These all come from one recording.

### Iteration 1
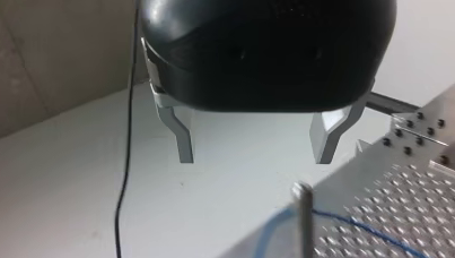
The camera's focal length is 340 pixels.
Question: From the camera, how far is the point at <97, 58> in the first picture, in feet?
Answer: 6.7 ft


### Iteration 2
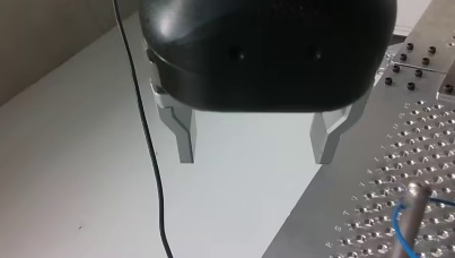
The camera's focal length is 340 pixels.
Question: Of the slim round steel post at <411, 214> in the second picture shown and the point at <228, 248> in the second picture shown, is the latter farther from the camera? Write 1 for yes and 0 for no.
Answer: 1


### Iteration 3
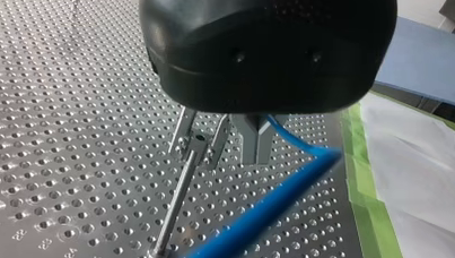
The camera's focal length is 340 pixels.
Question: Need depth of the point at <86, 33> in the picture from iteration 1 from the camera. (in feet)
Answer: 6.3 ft

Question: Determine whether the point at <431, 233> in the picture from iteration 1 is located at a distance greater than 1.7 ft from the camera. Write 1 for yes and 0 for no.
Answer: 0

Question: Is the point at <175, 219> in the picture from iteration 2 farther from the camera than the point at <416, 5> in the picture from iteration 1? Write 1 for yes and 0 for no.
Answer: 1

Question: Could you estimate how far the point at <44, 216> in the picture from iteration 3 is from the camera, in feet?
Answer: 0.9 ft

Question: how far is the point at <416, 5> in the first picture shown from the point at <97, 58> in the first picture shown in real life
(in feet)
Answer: 5.9 ft

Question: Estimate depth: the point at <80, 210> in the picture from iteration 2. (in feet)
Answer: 4.4 ft

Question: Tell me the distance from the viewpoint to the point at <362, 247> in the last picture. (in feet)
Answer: 1.2 ft

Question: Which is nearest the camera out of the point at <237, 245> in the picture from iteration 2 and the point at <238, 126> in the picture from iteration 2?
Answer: the point at <237, 245> in the picture from iteration 2

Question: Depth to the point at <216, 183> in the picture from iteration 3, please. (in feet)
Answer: 1.2 ft

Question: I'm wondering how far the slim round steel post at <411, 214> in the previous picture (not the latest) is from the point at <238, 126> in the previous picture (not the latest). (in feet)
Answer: 4.3 ft

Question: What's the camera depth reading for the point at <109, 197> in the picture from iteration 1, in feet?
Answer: 4.9 ft

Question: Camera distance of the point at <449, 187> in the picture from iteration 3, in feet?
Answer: 1.9 ft

